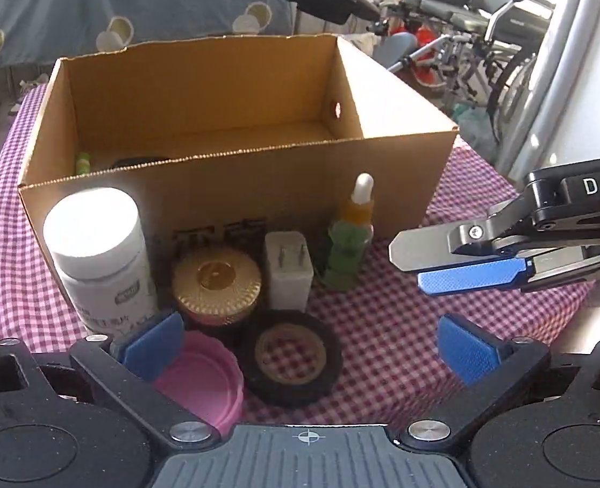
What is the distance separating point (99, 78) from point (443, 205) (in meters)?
0.354

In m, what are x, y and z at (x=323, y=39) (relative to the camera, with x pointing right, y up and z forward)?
(0.024, 0.212, 0.383)

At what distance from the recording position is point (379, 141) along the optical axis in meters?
0.242

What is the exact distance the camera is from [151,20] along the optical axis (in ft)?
4.154

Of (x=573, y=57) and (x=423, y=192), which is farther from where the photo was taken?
(x=573, y=57)

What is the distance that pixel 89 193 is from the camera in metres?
0.181

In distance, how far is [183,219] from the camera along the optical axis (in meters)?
0.227

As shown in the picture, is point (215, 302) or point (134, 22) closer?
point (215, 302)

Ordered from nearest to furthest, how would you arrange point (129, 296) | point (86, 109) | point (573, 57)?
point (129, 296) < point (86, 109) < point (573, 57)

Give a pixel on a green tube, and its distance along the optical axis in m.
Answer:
(82, 163), 0.327 m

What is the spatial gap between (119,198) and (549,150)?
4.074ft

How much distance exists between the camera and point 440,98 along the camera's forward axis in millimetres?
1694

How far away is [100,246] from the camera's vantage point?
16.1 cm

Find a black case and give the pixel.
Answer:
[143, 162]

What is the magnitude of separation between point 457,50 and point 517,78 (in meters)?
0.263

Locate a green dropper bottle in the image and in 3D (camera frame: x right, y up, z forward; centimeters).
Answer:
(350, 237), at (3.2, 0.4, 25.6)

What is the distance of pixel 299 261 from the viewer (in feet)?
0.807

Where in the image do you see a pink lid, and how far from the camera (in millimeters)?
[202, 377], 222 millimeters

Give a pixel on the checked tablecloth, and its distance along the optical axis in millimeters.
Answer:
(395,350), 258 millimeters

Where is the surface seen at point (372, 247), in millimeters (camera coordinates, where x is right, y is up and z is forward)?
(58, -3, 323)

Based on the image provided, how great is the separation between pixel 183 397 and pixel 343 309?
0.408ft

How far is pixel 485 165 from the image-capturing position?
0.445m

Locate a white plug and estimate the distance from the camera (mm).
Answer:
[288,269], 241 mm
